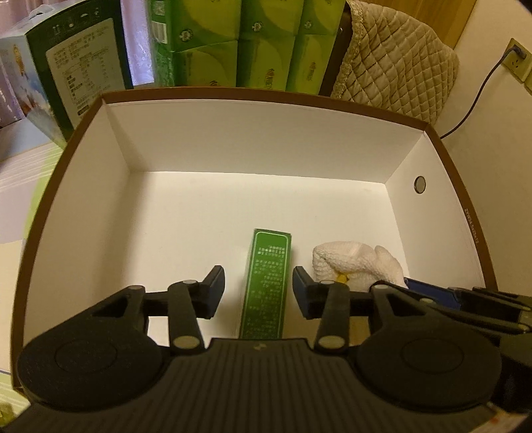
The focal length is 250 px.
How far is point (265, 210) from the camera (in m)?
0.27
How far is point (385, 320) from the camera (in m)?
0.07
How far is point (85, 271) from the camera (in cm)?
17.0
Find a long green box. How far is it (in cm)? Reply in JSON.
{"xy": [263, 310], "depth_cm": 16.4}
